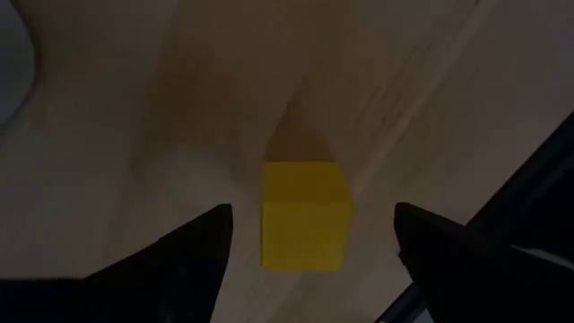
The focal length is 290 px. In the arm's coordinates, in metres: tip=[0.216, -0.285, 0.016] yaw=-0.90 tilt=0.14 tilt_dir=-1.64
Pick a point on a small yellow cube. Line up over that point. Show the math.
Small yellow cube: at (304, 213)
Where the gripper would land: (316, 214)
Gap right in the picture ≈ -0.007 m
Gap up in the picture ≈ 0.011 m
Picture right, in the arm's axes = (cos(yaw), sin(yaw)) = (cos(-0.90), sin(-0.90)) = (0.622, -0.783)
Picture up, in the arm's axes = (-sin(yaw), cos(yaw)) = (0.783, 0.622)
Move = gap right × picture right + gap up × picture up = -0.007 × (0.622, -0.783) + 0.011 × (0.783, 0.622) = (0.004, 0.012) m
Target = tip + move = (0.216, -0.285) + (0.004, 0.012) = (0.220, -0.273) m
Length of the move = √(0.004² + 0.012²) = 0.013 m
Lined up before moving (within 0.02 m)? 0.013 < 0.02, so yes
